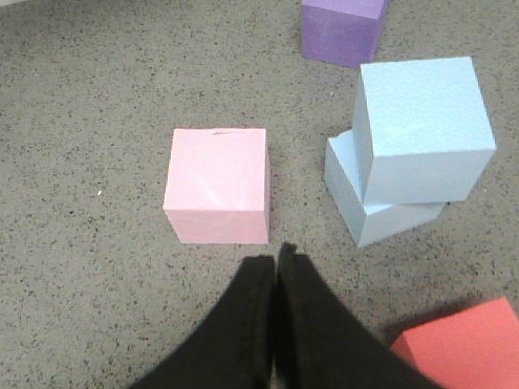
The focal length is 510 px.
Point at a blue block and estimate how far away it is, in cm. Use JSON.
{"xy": [422, 125], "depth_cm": 26.3}
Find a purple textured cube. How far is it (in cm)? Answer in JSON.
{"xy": [344, 4], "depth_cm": 39.0}
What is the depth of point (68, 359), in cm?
33.1
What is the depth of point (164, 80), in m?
0.44
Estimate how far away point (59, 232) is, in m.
0.38
